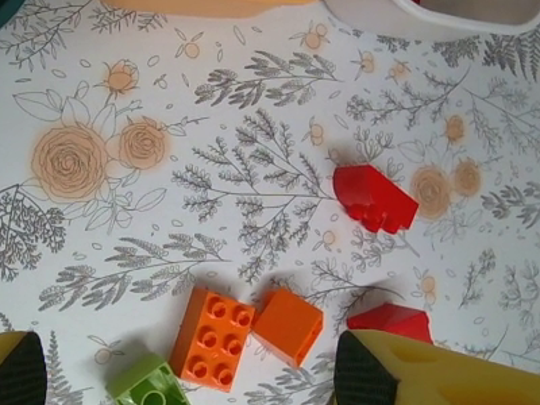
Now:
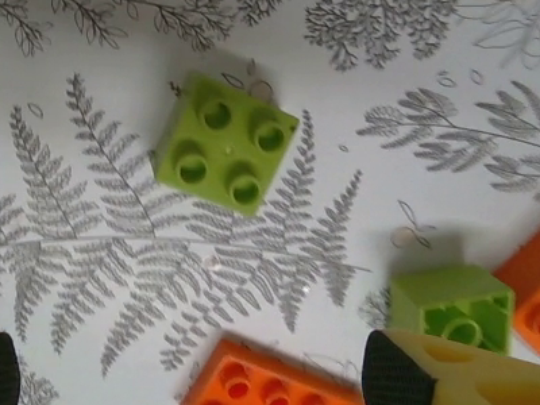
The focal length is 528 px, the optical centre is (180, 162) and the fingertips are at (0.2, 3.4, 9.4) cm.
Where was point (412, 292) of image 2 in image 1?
[121, 386]
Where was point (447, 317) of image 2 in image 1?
[139, 395]
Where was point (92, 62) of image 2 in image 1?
out of view
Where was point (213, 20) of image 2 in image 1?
out of view
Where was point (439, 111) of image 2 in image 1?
[84, 274]
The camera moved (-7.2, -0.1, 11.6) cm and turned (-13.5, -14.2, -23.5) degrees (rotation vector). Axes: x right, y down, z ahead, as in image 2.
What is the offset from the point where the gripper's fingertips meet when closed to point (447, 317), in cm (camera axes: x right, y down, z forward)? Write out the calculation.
Match in image 1: (139, 395)
Lens distortion: small
Corrected for the turn = (139, 395) rotated by (13.5, 14.2, 23.5) degrees = (207, 253)
Parallax in x = 207 − 447 = -240 px
Pixels from centre = 207 − 180 = 27 px
Depth = (focal length × move right − pixels from centre × move ahead) ÷ parallax = (528 × (-7.2) − 27 × 11.6) ÷ (-240) = (-3801.6 − 313.2) ÷ (-240) = -4114.8 ÷ (-240) = 17.1 cm
Right of the camera ≈ 8.8 cm
Down from the camera ≈ 5.1 cm
From the fingertips = (right, down, depth) − fingertips = (8.8, 5.1, 17.1) − (0.2, 3.4, 9.4) = (8.6, 1.7, 7.7) cm
Is that point where the fingertips would close? no
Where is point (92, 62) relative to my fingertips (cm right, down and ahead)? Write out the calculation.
Match in image 1: out of view, so can't triangulate
Estimated depth ≈ 15.4 cm
Right of the camera = (x − centre x) × depth ÷ focal length = (92 − 180) × 15.4 ÷ 528 = -2.6 cm
Down from the camera = (y − centre y) × depth ÷ focal length = (62 − 162) × 15.4 ÷ 528 = -2.9 cm
From the fingertips = (right, down, depth) − fingertips = (-2.6, -2.9, 15.4) − (0.2, 3.4, 9.4) = (-2.8, -6.3, 6.0) cm
Is that point where the fingertips would close? no
